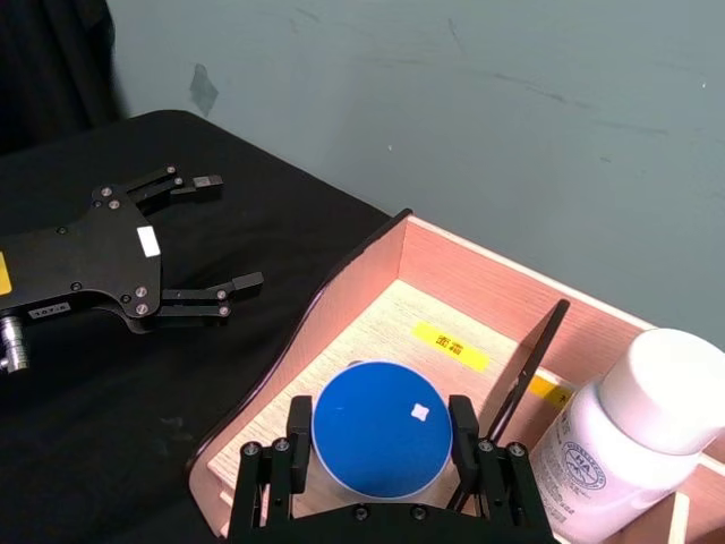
### What's the distance to the spot at x=610, y=132 from the camera position?
338 millimeters.

### How much distance separates the camera from the spot at x=79, y=290?
229 millimeters.

### Where along the depth axis is the blue-lidded jar located at x=380, y=431, counting from the camera?
149 millimeters.

### How far is it from the spot at x=598, y=175 over to the blue-lidded jar located at x=380, y=431?
310 millimeters.

### Hey, which is nearer the camera, the spot at x=598, y=175 or the spot at x=70, y=285?
The spot at x=70, y=285.

### How far is the spot at x=190, y=358 from where the picture was taken?
357 millimeters.

